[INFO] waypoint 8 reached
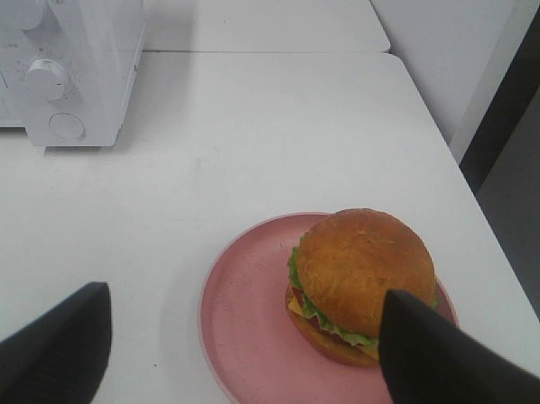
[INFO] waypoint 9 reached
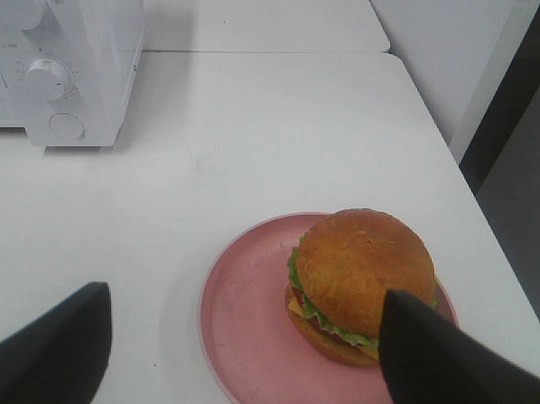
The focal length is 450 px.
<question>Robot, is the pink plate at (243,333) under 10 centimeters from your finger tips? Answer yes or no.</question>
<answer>No.</answer>
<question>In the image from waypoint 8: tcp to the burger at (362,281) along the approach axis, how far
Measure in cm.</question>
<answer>About 16.4 centimeters.</answer>
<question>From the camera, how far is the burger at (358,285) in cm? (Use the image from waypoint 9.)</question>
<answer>About 30.7 centimeters.</answer>
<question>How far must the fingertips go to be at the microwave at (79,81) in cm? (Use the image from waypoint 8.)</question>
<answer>About 40.9 centimeters.</answer>
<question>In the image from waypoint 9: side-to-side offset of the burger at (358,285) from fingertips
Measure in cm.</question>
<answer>7.6 centimeters to the right.</answer>
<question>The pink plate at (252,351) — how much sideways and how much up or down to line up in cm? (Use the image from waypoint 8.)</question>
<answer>0.5 centimeters to the right, 17.1 centimeters down.</answer>
